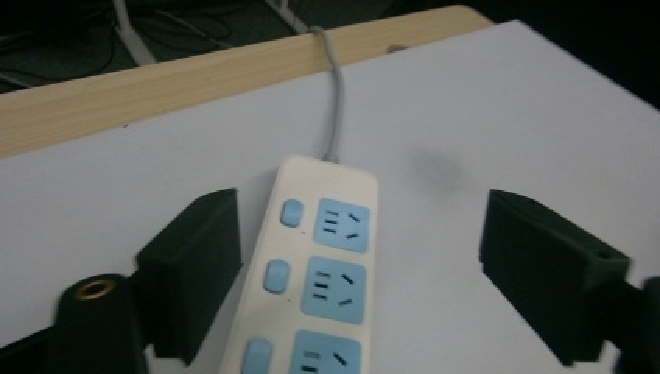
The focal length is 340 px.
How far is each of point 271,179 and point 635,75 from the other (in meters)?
0.686

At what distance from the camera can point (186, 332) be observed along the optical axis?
68mm

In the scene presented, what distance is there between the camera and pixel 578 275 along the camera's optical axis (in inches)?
2.58

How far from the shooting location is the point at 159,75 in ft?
1.096

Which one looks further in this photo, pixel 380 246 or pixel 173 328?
pixel 380 246

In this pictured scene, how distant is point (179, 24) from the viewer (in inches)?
60.33

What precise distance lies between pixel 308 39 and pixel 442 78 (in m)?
0.171

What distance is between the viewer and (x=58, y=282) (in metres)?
0.186

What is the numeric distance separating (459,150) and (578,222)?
0.122 meters

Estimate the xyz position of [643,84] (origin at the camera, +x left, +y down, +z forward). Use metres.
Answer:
(-0.534, -0.174, 0.572)

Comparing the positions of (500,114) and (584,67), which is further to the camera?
(584,67)

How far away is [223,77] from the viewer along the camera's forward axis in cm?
35.0

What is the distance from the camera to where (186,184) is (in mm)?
240

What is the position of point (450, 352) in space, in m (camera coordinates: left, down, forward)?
(-0.075, 0.104, 0.210)

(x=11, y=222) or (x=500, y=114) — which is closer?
(x=11, y=222)

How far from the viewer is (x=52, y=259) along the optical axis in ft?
0.633

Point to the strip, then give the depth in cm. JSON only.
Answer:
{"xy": [312, 273], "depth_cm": 18.9}

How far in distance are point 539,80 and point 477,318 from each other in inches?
14.28
